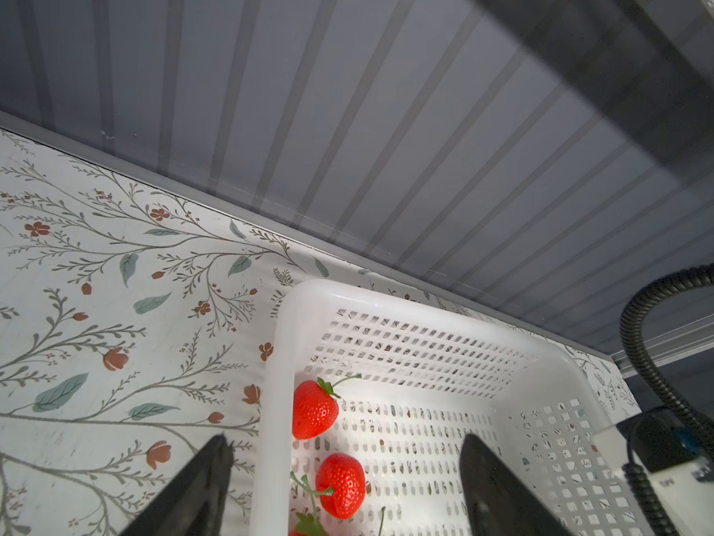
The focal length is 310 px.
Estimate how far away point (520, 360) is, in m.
0.32
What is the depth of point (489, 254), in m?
0.46
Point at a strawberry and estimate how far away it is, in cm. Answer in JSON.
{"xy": [341, 472], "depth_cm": 22.8}
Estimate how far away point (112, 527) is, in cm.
18.6
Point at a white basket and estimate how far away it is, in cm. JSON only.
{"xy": [458, 375], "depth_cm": 32.6}
